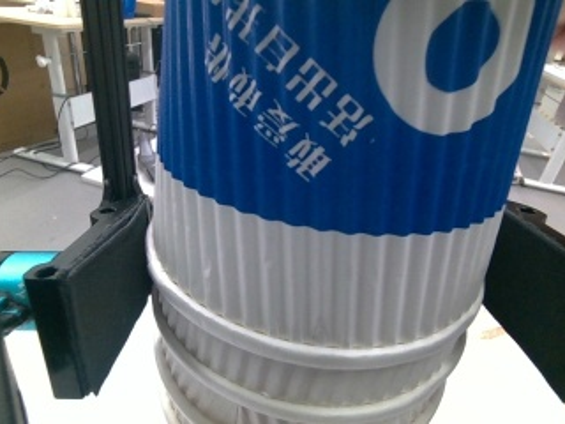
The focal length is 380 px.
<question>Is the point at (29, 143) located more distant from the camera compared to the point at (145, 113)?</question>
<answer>no</answer>
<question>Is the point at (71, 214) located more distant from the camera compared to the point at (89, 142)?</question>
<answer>no</answer>
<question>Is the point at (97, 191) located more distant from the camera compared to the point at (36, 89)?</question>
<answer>no</answer>
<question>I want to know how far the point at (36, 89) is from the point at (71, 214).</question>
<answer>My estimate is 98 cm.</answer>
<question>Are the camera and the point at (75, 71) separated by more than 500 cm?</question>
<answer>no</answer>
